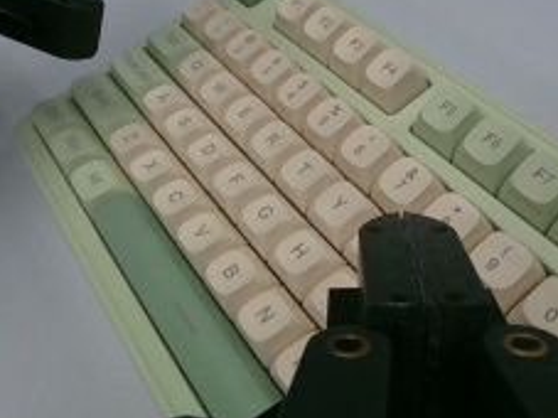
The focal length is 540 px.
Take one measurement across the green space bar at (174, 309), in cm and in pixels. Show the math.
True size ~ 1.8 cm
Opposite edges: (152, 324), (203, 290)
Size in pixels = sqrt((203 - 152)**2 + (324 - 290)**2) = 61 px
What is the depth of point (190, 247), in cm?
16.6
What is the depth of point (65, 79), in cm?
27.5
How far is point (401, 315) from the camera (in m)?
0.073
